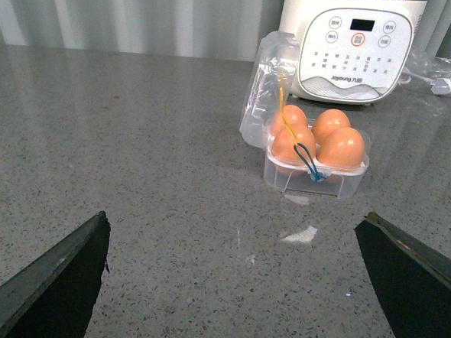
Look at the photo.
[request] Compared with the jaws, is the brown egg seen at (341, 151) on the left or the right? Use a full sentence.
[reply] Relative to the gripper, the brown egg seen at (341, 151) is on the right.
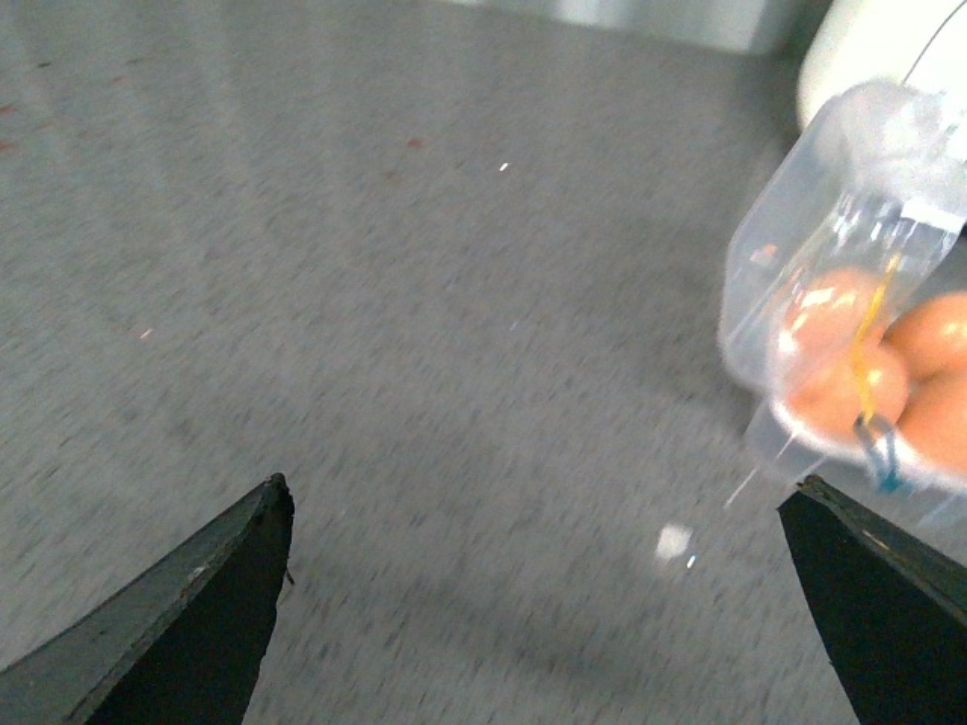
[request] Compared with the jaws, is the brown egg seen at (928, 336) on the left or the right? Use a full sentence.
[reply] Relative to the gripper, the brown egg seen at (928, 336) is on the right.
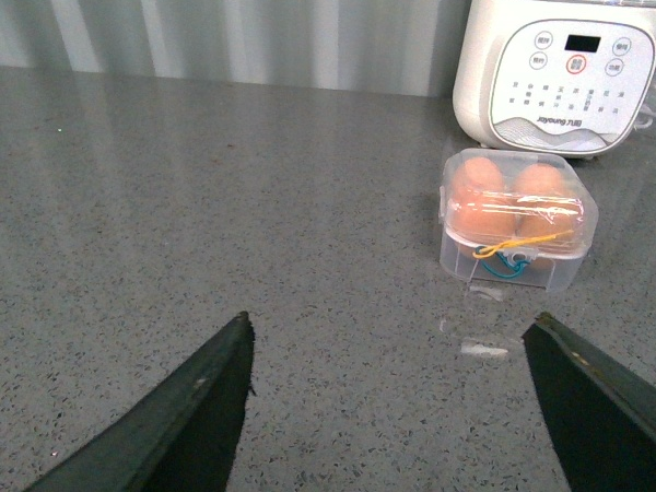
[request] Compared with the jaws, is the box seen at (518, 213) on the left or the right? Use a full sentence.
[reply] Relative to the gripper, the box seen at (518, 213) is on the right.
